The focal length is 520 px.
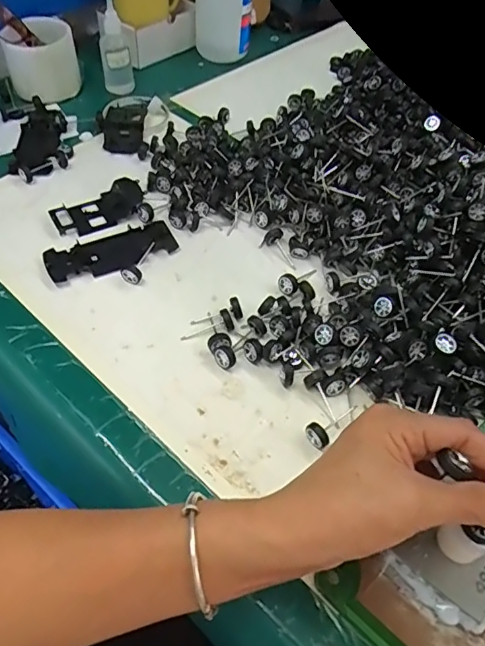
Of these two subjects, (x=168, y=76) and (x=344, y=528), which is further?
(x=168, y=76)

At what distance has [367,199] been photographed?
1.703 feet

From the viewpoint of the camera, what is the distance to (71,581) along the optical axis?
262 mm

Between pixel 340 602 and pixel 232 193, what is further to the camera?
pixel 232 193

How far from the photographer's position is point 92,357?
435 millimetres

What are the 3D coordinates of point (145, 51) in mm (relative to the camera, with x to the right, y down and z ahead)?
(-140, -389, 733)

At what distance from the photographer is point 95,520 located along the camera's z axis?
0.28 metres

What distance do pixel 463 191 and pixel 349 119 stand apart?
0.19m

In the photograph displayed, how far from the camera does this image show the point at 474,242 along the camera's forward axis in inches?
17.78

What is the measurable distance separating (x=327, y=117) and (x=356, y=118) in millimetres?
35

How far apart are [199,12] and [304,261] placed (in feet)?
1.51

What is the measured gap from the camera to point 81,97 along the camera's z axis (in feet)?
2.28

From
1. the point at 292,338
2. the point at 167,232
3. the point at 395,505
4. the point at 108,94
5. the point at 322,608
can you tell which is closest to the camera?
the point at 395,505

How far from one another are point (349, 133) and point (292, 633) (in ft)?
1.68

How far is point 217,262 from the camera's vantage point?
513mm

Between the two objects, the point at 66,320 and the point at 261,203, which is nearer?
the point at 66,320

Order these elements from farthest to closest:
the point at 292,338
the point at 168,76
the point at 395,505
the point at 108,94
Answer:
the point at 168,76
the point at 108,94
the point at 292,338
the point at 395,505

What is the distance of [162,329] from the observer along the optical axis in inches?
17.96

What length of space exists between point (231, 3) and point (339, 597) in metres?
0.73

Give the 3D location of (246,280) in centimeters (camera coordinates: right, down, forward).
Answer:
(0.3, -4.1, 49.7)

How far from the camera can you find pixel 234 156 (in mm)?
588

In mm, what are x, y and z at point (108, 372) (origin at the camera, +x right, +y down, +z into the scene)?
(-110, 40, 425)

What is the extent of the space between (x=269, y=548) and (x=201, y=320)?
9.45 inches
